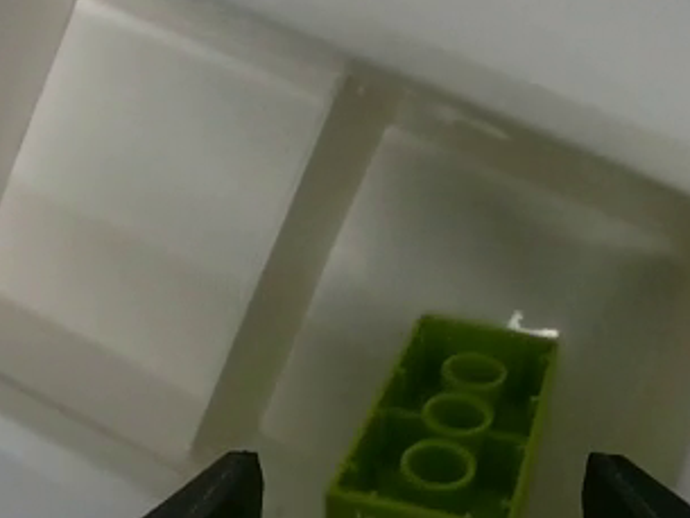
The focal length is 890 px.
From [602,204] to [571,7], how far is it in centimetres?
4.7

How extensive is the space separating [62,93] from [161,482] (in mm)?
114

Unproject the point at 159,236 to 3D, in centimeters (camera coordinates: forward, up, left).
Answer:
(22.7, 0.5, 4.5)

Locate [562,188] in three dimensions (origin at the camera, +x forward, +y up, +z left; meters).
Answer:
(0.197, 0.016, -0.048)

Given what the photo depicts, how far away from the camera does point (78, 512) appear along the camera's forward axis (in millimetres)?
233

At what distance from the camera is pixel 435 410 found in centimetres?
16.7

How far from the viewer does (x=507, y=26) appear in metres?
0.209

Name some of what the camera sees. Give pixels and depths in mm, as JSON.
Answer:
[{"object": "yellow-green brick", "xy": [442, 462], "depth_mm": 156}]

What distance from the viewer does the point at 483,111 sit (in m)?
0.153

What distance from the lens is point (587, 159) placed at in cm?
14.8

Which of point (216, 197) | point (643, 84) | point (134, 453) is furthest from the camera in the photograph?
point (216, 197)

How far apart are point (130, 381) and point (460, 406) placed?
0.088m

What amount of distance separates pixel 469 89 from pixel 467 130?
5.0 centimetres

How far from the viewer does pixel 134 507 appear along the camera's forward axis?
0.531 feet

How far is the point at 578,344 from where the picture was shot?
0.645ft

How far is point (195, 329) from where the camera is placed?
22.2cm

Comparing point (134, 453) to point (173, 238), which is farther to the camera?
point (173, 238)

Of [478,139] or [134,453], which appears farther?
[478,139]
